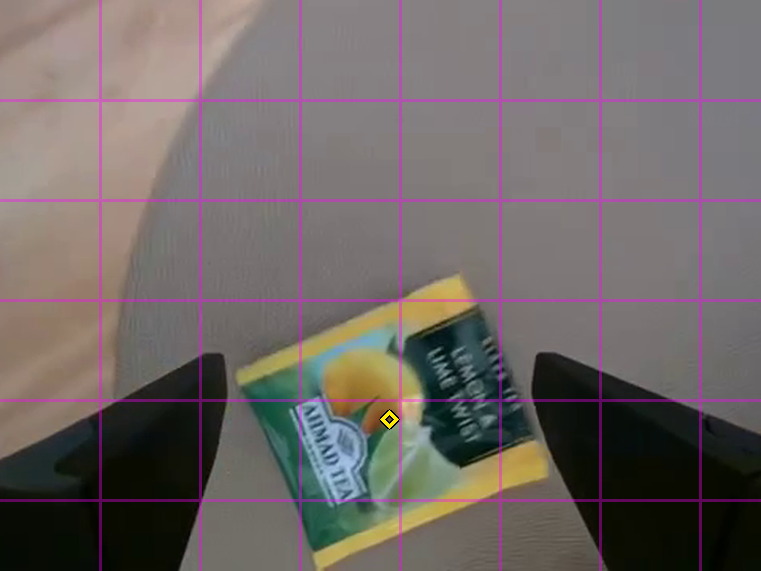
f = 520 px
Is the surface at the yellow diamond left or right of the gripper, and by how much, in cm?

right by 0.5

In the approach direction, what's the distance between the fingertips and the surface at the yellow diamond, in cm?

3.5

